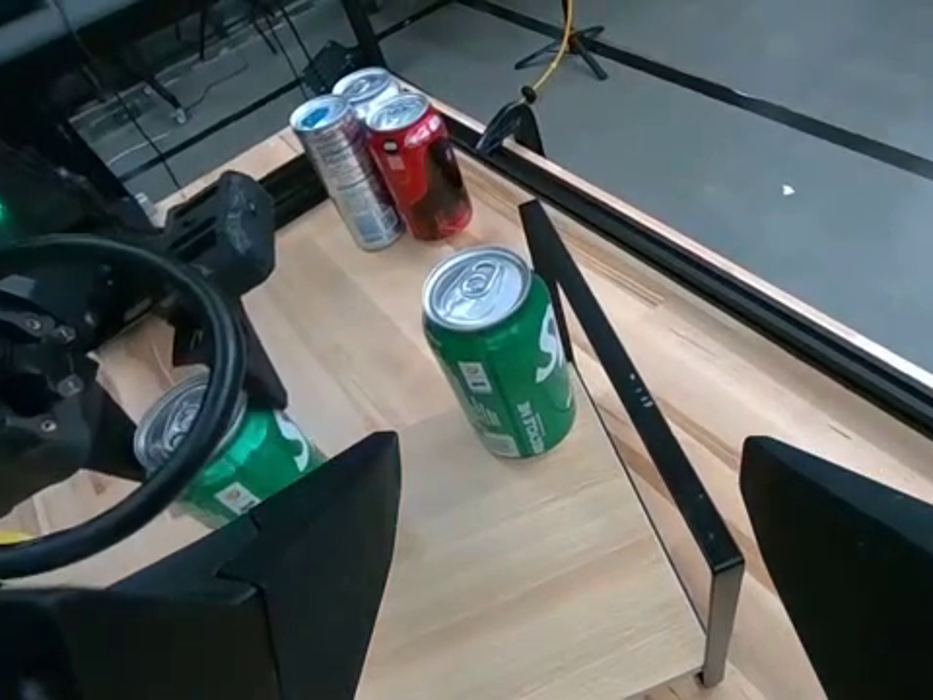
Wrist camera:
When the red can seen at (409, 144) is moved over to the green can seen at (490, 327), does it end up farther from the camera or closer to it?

closer

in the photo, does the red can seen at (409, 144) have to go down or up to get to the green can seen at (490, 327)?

down

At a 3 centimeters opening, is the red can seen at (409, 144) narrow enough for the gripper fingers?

no

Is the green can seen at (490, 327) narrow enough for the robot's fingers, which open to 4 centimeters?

no

